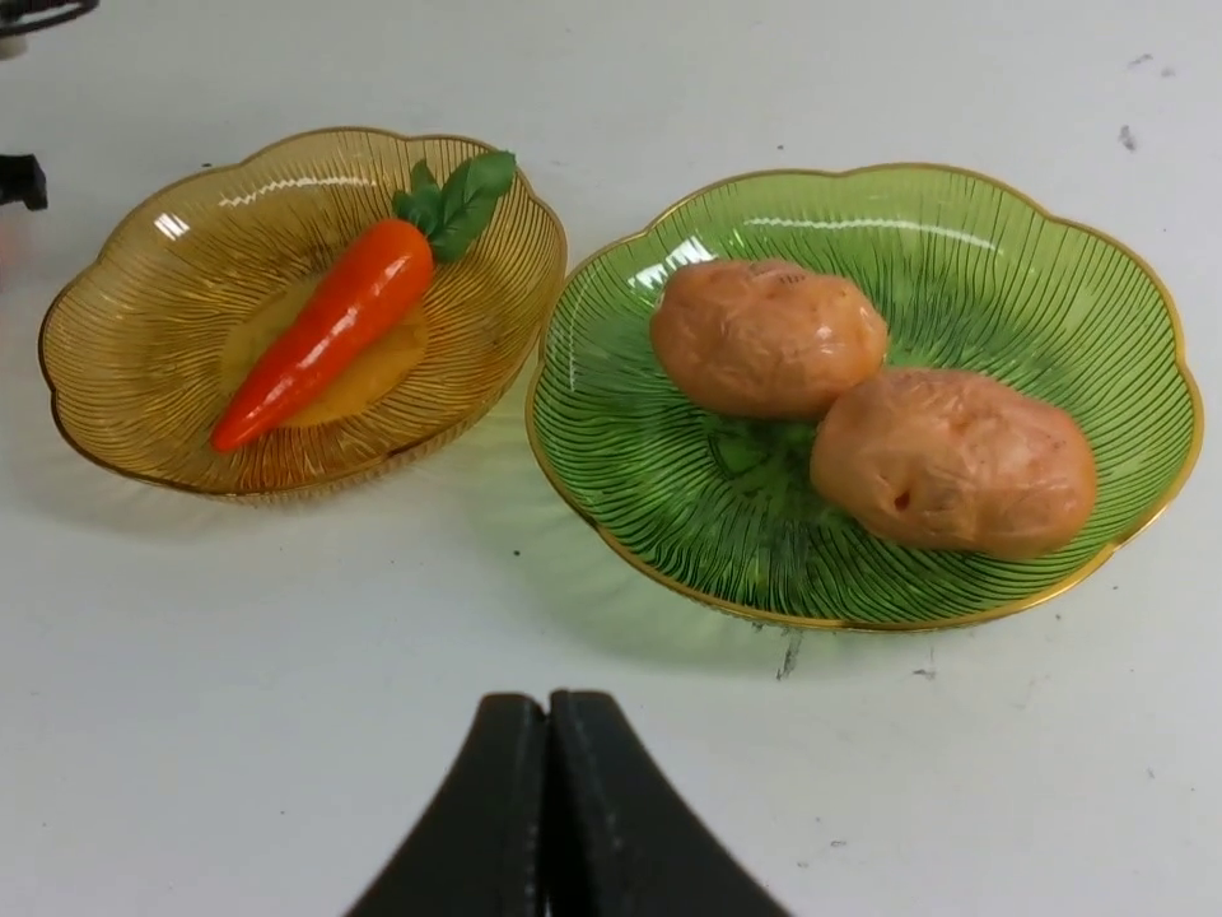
> Let's figure out how wide the green plate at pixel (1012, 294) is.
9.7 inches
> i need the depth for the amber plate at pixel (163, 320)
21.6 inches
> Find the real distance, not the image one, between the green plate at pixel (1012, 294) and the amber plate at pixel (163, 320).
15.0 inches
